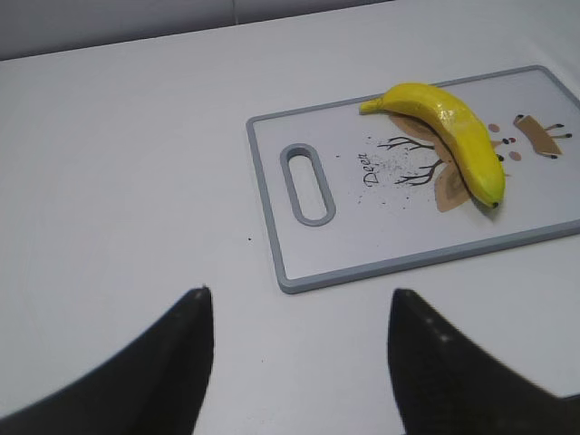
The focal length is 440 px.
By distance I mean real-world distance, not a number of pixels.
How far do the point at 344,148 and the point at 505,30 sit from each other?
311 millimetres

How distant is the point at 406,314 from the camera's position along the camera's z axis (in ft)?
0.335

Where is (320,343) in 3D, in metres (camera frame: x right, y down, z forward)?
(0.021, 0.108, 0.347)

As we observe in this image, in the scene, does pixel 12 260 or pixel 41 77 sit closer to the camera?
pixel 12 260

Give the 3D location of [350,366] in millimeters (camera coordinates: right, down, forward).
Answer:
(43, 122, 335)

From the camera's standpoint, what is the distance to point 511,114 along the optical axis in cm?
48.7

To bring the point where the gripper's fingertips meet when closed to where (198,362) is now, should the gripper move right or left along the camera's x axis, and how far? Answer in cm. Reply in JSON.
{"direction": "left", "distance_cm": 2.4}

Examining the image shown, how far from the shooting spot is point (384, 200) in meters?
0.423

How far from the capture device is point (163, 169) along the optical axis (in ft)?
1.558

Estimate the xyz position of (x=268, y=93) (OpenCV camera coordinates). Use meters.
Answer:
(-0.030, -0.135, 0.544)

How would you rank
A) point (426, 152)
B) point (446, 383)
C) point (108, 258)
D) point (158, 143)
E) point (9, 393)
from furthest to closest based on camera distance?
point (158, 143) > point (426, 152) > point (108, 258) > point (9, 393) > point (446, 383)

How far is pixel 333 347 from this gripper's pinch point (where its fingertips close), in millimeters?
239

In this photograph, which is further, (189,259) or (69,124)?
(69,124)

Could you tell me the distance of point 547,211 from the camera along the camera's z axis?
1.335 ft

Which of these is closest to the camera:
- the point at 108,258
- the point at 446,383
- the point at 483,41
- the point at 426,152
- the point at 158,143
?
the point at 446,383

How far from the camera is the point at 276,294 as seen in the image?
375 millimetres

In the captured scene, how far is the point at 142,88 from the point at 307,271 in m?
0.342

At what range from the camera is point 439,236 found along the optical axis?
1.298ft

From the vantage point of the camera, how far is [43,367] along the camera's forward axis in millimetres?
348

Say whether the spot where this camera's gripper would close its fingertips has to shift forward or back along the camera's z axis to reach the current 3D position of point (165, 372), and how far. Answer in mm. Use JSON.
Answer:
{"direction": "back", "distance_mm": 38}

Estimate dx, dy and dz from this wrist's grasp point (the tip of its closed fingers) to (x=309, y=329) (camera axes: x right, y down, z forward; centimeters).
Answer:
(1.1, 6.7, 23.5)

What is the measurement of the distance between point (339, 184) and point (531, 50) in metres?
0.333

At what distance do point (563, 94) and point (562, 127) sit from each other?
0.057 meters

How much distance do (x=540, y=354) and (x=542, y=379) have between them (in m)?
0.018

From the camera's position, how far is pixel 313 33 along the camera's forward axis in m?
0.622

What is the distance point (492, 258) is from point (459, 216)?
4.7 cm

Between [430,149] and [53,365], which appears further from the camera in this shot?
[430,149]
